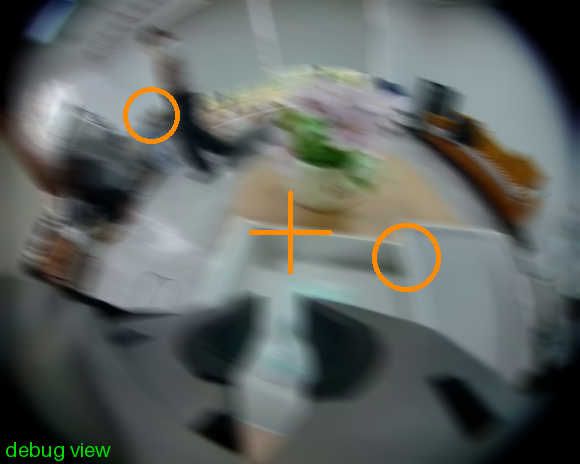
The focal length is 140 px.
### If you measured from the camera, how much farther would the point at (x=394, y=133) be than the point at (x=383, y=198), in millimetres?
1339 millimetres

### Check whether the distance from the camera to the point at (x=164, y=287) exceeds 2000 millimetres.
no

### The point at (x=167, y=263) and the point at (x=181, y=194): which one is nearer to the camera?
the point at (x=167, y=263)

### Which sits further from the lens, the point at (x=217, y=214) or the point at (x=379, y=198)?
the point at (x=217, y=214)

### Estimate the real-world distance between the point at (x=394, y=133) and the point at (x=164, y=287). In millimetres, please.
3337 millimetres

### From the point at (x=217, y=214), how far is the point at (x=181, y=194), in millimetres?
742 millimetres

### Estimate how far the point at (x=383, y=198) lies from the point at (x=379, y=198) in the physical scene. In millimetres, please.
12 millimetres

